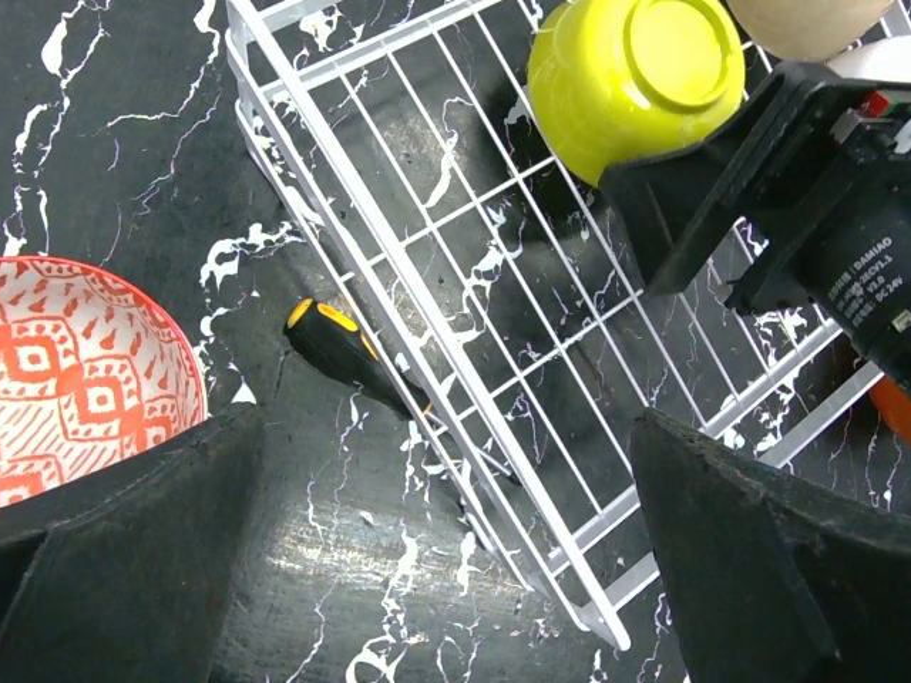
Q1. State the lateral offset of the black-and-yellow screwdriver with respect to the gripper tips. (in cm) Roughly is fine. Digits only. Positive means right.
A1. -6

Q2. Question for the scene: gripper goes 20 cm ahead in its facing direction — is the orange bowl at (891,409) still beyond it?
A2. No.

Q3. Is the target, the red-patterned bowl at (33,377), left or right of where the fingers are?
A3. left

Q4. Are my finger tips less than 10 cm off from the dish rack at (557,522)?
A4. Yes.

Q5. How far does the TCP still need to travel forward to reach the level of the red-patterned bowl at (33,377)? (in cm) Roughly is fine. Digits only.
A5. 7

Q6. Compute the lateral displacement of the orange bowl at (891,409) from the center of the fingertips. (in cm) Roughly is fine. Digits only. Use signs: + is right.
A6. +29

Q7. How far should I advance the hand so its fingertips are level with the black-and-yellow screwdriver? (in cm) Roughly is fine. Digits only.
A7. 12

